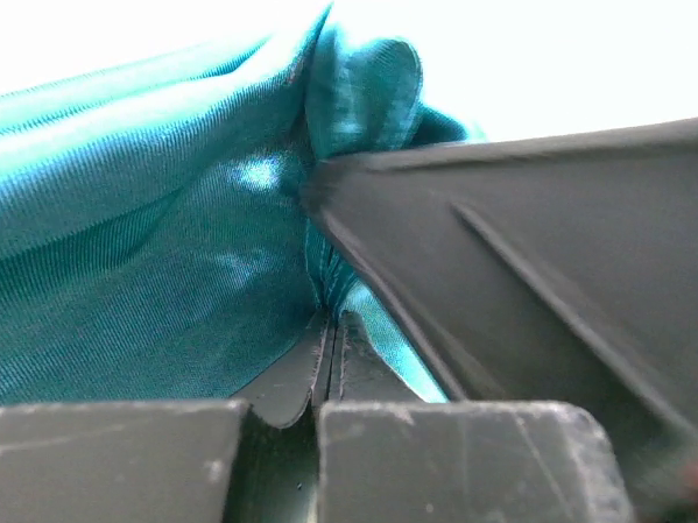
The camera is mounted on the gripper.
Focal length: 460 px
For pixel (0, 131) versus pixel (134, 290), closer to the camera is pixel (0, 131).
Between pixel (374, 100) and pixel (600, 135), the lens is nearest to pixel (600, 135).
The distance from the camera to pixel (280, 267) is 12 cm.
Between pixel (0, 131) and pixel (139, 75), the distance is 3 cm.
